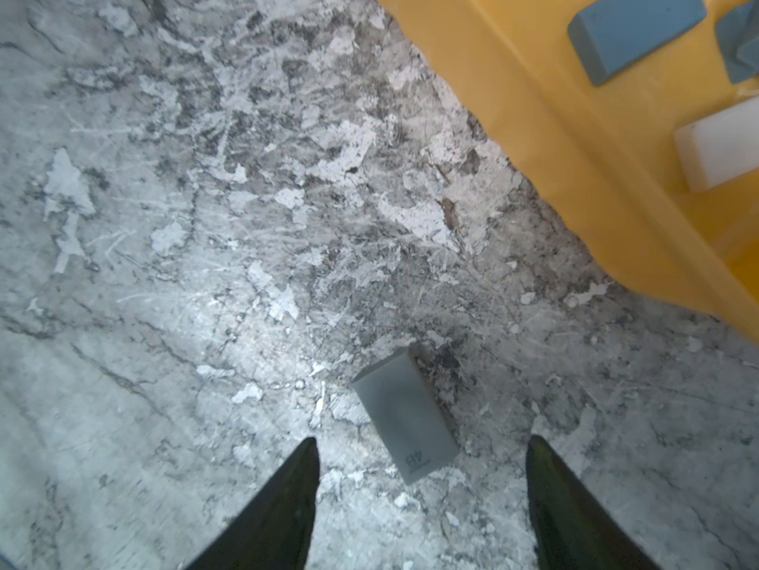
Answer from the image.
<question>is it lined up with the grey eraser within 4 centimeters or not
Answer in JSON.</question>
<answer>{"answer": true}</answer>
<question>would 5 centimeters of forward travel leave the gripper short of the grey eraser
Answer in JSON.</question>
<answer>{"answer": false}</answer>
